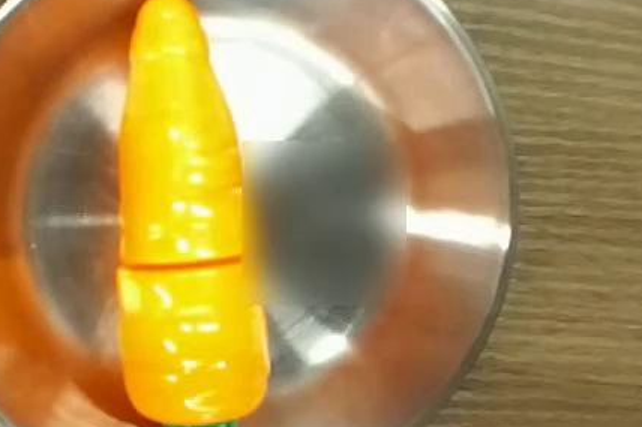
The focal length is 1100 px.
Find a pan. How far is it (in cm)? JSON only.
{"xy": [336, 210], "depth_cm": 27.9}
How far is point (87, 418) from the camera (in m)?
0.271
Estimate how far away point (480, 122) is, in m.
0.259
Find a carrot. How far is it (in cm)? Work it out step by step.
Location: (183, 210)
Opposite edges: (119, 247), (252, 232)
Size in pixels = √((252 − 119)² + (247 − 232)²) = 134 px
True size ≈ 3.0 cm
Depth = focal length × true size ÷ size in pixels = 1100 × 3.0 ÷ 134 = 24.6 cm
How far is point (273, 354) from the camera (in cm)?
28.7
